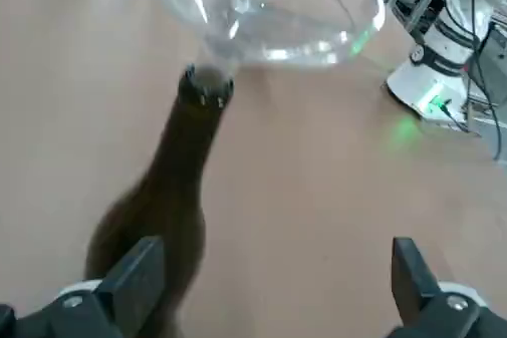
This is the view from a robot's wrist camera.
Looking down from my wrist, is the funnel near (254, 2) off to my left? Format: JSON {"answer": true}
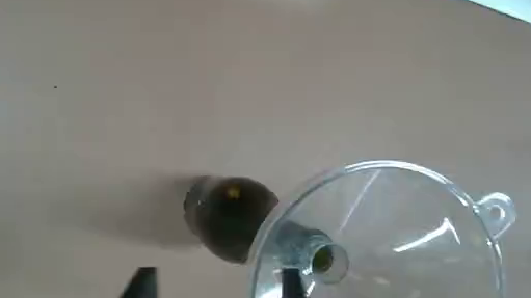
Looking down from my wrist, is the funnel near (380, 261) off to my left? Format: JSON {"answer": false}
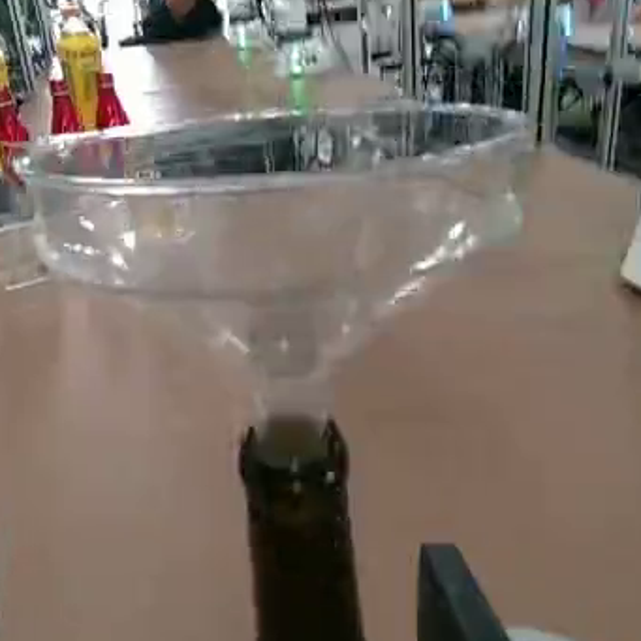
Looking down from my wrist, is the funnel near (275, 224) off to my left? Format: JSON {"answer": false}
